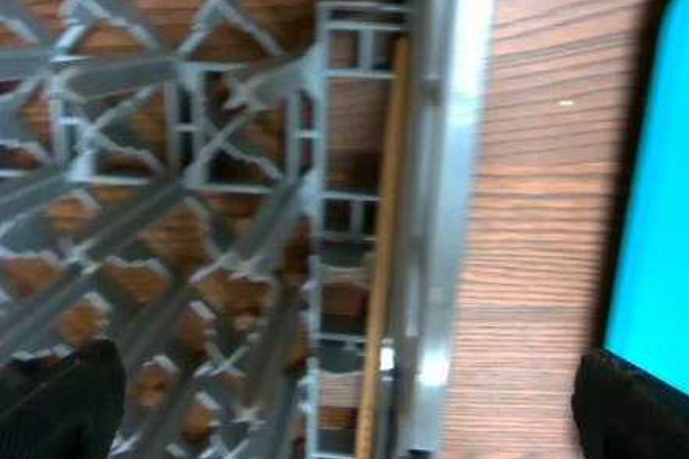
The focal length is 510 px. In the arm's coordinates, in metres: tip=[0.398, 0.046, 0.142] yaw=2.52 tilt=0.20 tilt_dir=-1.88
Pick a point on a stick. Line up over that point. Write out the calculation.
Stick: at (388, 203)
Where the gripper would land: (368, 184)
Offset right in the picture ≈ 0.008 m
Offset up in the picture ≈ -0.004 m
Picture right, in the arm's axes = (cos(yaw), sin(yaw)) = (cos(2.52), sin(2.52)) = (-0.813, 0.582)
Picture up, in the arm's axes = (-sin(yaw), cos(yaw)) = (-0.582, -0.813)
Move = offset right × picture right + offset up × picture up = 0.008 × (-0.813, 0.582) + (-0.004) × (-0.582, -0.813) = (-0.004, 0.008) m
Target = tip + move = (0.398, 0.046) + (-0.004, 0.008) = (0.394, 0.054) m
Length of the move = √((-0.004)² + 0.008²) = 0.009 m
Lined up already (within 0.02 m)? 0.009 < 0.02, so yes
